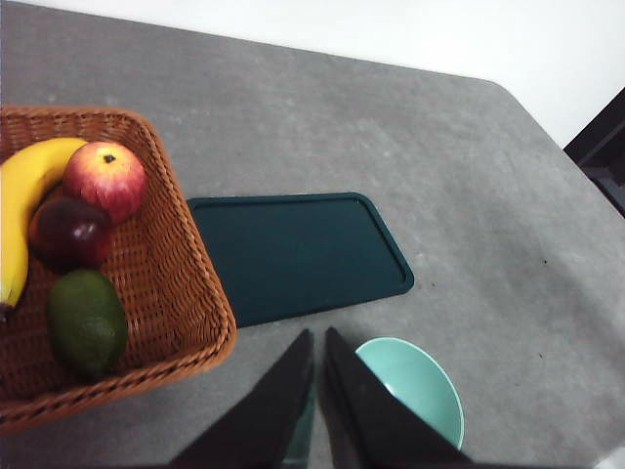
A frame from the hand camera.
[request] how far the teal bowl at pixel (x=415, y=386) from the banana at pixel (x=21, y=209)
Measure in centimetres. No need to be exact.
[reply] 39
[request] From the brown wicker basket at pixel (x=193, y=294), how far is the maroon fruit at pixel (x=67, y=234), in centimetres? No need to be exact.
[reply] 11
[request] How far into the scene is the red-orange fruit at pixel (x=105, y=178), counting from the camera, in centimetres? No need to be exact.
[reply] 39
